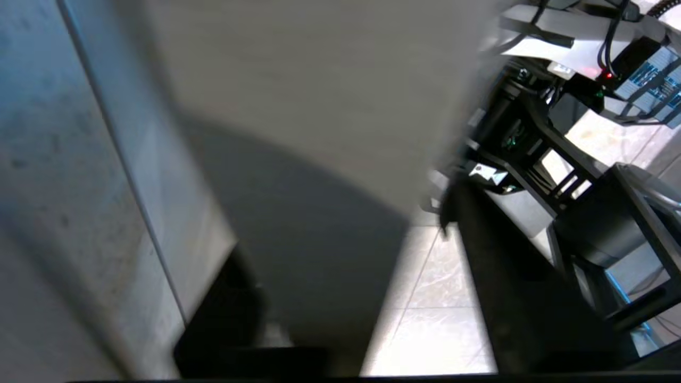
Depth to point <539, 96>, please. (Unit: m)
approx. 0.730 m
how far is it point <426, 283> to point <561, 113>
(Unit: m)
approx. 0.824 m
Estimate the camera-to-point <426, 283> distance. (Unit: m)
approx. 1.392 m
